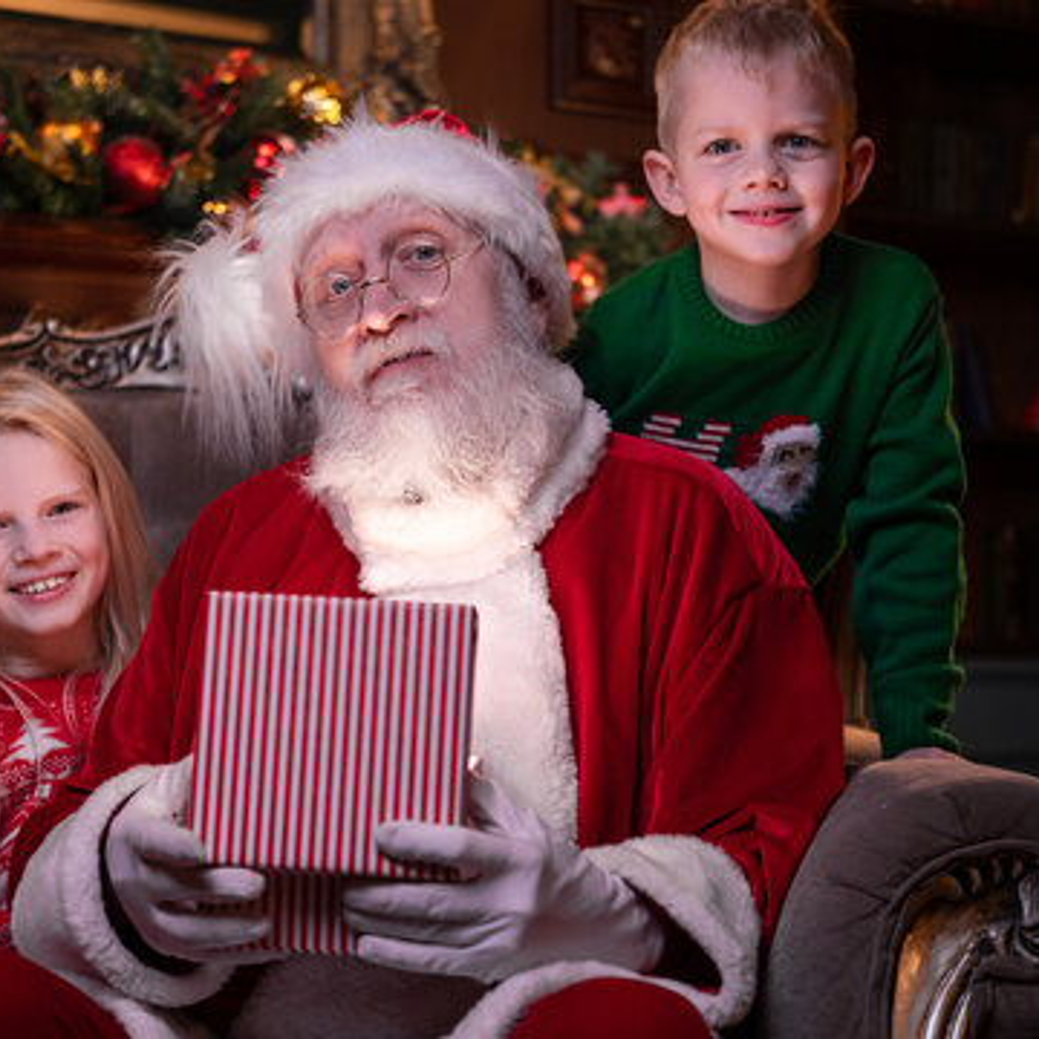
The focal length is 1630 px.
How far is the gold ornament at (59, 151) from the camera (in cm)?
282.6
